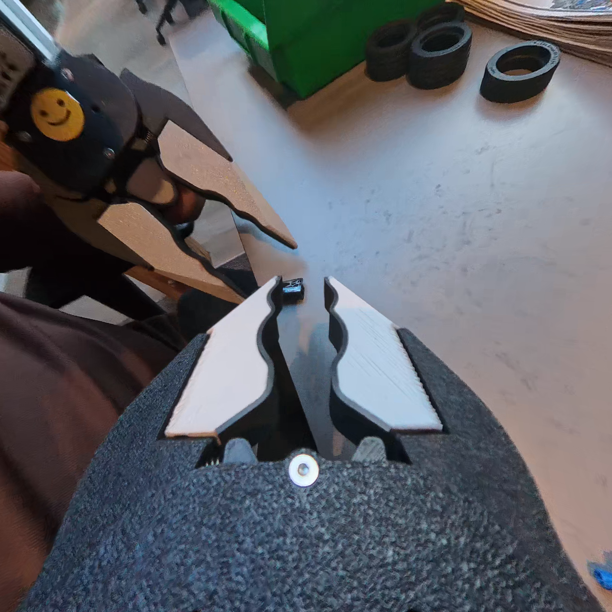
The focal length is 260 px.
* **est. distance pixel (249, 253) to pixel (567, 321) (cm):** 19.8
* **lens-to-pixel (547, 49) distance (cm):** 17.5
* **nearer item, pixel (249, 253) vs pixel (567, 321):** pixel (567, 321)
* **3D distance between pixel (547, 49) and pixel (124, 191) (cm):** 29.5
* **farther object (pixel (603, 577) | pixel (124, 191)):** pixel (124, 191)
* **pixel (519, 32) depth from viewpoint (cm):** 20.5
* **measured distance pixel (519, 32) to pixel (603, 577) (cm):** 34.3
